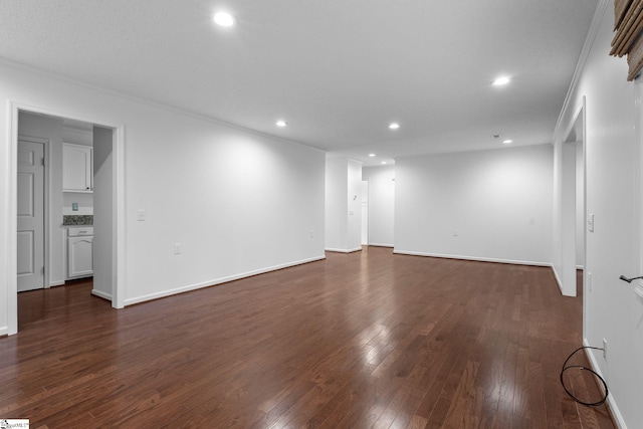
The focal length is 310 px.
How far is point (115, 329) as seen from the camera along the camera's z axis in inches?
122

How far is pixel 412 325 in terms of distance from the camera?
10.6 feet

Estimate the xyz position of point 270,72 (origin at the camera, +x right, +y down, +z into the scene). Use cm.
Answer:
(-50, -140, 311)

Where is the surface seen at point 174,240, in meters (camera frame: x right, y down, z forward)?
(-2.00, 0.36, 4.29)

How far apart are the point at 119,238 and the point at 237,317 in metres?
1.73

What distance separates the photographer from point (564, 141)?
4.22 m

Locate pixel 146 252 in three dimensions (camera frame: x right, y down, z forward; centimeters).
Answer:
(-222, 48, 398)

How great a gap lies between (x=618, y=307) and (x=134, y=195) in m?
4.53

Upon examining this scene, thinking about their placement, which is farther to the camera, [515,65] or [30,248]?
[30,248]

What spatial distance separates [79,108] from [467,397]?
4415mm

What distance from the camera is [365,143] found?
251 inches

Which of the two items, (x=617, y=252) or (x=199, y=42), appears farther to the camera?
(x=199, y=42)

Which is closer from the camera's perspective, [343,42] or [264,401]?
[264,401]

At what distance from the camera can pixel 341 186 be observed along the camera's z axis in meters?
8.35

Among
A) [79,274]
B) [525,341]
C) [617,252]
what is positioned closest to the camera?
[617,252]

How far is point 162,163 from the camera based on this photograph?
4.14 m

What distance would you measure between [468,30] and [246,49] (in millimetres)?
1756

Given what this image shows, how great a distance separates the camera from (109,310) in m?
3.66

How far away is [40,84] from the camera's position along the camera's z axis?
3088mm

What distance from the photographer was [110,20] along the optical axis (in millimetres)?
2240

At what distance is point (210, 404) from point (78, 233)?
4.67 metres

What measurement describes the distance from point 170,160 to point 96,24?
2083 millimetres

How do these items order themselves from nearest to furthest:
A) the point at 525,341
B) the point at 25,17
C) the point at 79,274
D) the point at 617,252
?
the point at 617,252 → the point at 25,17 → the point at 525,341 → the point at 79,274
